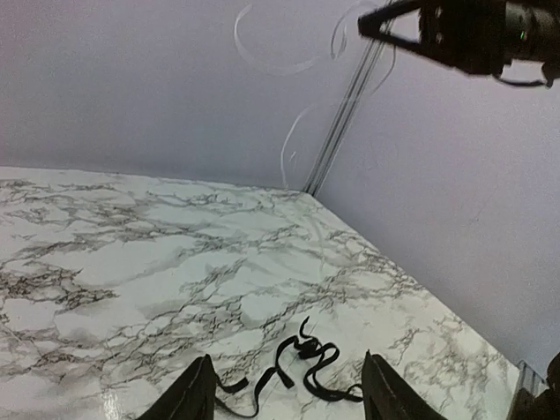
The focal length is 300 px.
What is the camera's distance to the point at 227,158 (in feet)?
2.234

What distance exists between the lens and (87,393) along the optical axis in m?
0.169

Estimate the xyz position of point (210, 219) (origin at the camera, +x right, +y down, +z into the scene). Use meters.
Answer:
(-0.119, 0.016, 0.501)

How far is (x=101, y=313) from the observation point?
0.244 meters

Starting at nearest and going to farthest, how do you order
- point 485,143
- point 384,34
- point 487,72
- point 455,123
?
point 487,72 < point 384,34 < point 485,143 < point 455,123

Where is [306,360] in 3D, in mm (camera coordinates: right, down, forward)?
(28, 162, 293)

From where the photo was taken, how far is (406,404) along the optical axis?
0.058m

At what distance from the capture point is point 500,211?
498 mm

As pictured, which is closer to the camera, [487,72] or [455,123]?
[487,72]

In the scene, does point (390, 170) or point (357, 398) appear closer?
point (357, 398)

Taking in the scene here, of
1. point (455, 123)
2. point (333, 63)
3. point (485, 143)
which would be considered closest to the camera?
point (485, 143)

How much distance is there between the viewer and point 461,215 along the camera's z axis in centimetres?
56.4

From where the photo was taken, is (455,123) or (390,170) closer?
(455,123)

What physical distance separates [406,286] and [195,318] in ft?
1.403

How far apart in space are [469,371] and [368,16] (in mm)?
485

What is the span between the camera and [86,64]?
1.317 ft

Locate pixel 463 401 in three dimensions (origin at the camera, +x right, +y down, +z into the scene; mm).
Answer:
(245, 254, 288)

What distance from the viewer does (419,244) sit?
2.092ft

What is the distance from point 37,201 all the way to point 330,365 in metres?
0.454

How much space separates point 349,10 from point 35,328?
2.793ft

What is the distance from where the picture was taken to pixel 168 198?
1.653ft

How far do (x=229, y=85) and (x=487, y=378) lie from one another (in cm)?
72.8

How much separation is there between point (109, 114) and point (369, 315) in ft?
1.848
